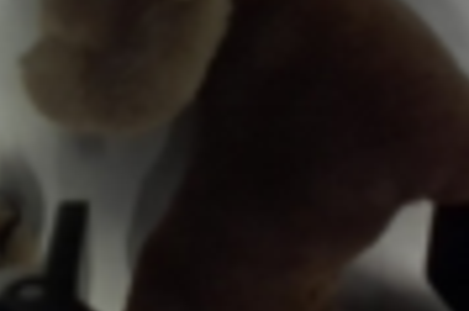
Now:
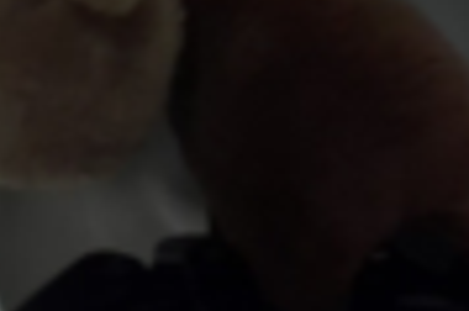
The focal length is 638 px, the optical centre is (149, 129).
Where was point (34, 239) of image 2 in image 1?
out of view
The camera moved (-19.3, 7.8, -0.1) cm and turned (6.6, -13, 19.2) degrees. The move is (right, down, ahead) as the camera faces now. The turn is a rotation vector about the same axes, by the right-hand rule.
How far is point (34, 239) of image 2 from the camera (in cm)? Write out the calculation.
In image 1: out of view, so can't triangulate
Estimated depth ≈ 18.8 cm
